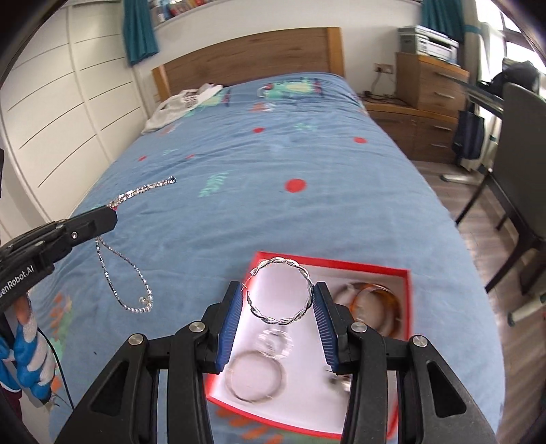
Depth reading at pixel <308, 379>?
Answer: approx. 197 mm
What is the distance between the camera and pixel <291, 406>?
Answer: approx. 177 mm
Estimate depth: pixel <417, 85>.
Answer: approx. 927 mm
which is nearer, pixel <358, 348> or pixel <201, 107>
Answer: pixel <358, 348>
